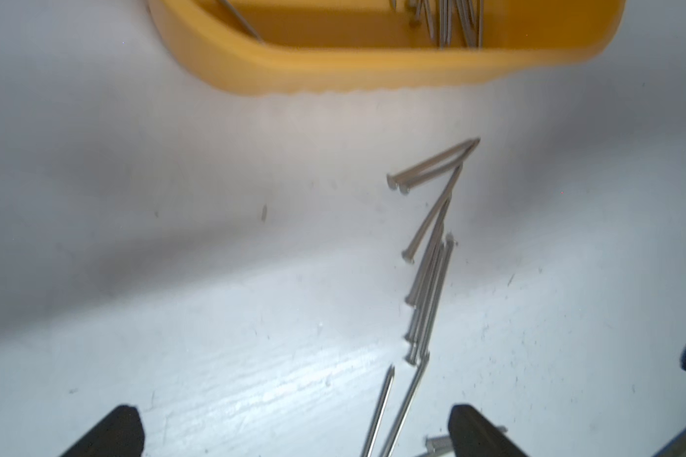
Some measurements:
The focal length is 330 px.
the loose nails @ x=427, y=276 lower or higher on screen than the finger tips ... higher
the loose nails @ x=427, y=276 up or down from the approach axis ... down
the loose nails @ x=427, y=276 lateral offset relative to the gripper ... right: 81 millimeters
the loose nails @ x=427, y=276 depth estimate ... 210 millimeters
